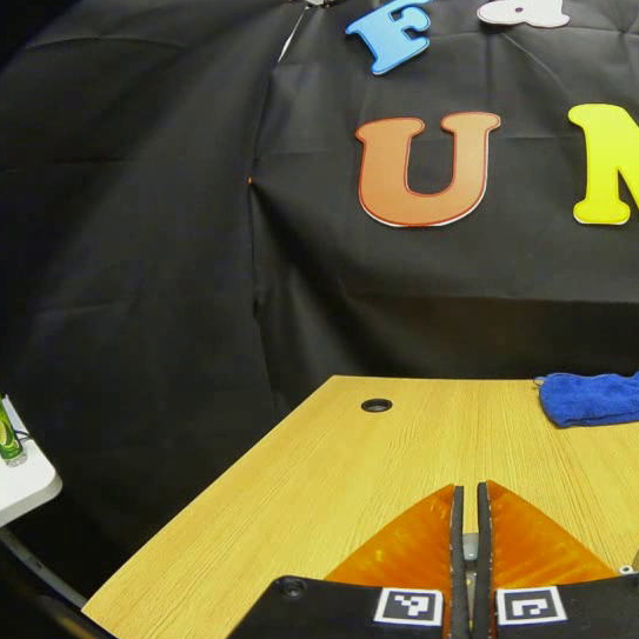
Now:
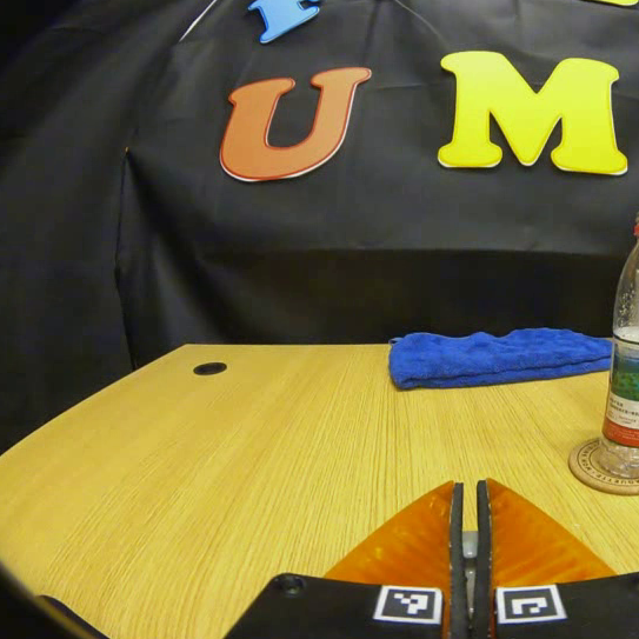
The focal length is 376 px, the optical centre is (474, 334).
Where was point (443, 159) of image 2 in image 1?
[578, 215]
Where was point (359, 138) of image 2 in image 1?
[498, 189]
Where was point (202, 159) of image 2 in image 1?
[339, 198]
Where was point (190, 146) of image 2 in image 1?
[322, 183]
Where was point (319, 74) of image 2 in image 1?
[448, 117]
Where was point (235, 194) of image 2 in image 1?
[382, 238]
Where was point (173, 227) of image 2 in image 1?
[311, 264]
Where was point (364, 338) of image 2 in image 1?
[503, 374]
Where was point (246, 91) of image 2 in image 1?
[373, 128]
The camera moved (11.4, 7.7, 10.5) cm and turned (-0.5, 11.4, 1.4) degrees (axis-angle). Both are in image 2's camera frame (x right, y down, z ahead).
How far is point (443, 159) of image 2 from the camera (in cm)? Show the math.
Match in image 1: (578, 215)
Lens distortion: too large to triangulate
Depth ≈ 58.7 cm
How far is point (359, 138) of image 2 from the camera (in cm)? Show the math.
Match in image 1: (498, 189)
Lens distortion: too large to triangulate
Depth ≈ 56.9 cm
